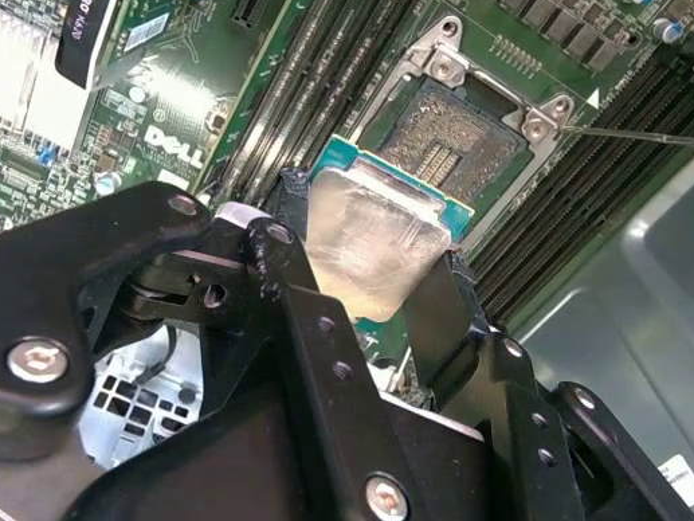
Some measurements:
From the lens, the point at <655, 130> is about twenty-two centimetres away.
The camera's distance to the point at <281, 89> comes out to twenty-one centimetres.
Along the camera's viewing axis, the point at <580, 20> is twenty centimetres out.
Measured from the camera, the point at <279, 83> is twenty-one centimetres away.
